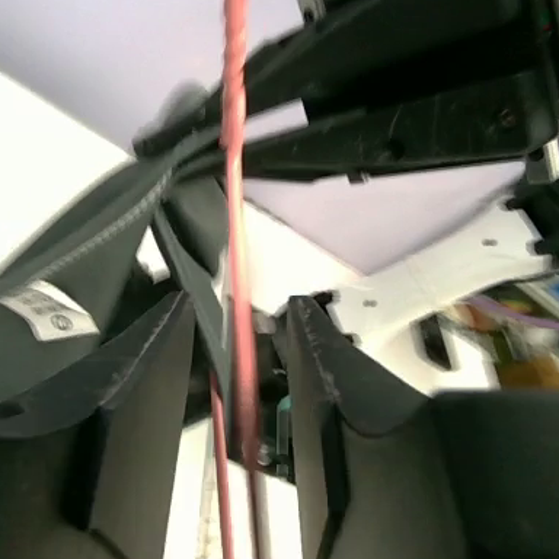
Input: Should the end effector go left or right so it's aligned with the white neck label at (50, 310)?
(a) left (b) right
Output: a
